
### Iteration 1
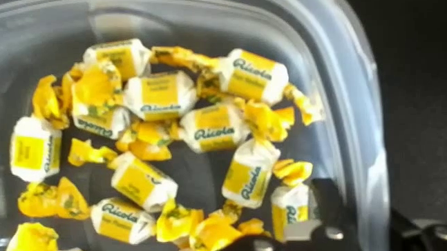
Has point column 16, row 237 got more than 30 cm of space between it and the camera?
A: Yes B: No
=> B

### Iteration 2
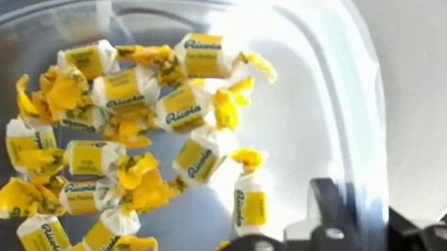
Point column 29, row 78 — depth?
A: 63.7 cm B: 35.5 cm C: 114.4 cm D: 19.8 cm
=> D
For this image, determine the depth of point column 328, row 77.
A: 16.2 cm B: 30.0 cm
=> A
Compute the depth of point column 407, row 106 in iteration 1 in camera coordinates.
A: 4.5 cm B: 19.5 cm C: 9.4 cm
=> B
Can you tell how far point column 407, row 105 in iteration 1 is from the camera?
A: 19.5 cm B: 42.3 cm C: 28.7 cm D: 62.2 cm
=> A
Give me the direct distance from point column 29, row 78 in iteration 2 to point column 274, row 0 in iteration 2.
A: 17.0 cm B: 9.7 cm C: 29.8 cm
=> B
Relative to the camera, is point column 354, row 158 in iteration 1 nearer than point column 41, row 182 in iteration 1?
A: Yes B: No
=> A
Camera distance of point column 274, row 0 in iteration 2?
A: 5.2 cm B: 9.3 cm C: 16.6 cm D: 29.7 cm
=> C
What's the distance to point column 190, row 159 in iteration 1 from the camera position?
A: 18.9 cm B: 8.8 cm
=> A
